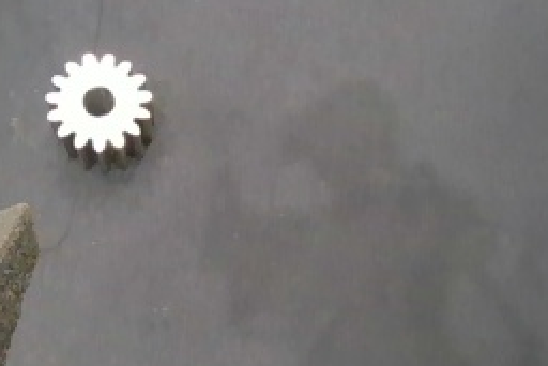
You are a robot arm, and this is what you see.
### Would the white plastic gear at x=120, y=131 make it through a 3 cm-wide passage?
no

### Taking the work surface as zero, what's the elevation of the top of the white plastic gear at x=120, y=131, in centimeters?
2.4 cm

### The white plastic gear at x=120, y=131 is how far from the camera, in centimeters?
33.7 cm

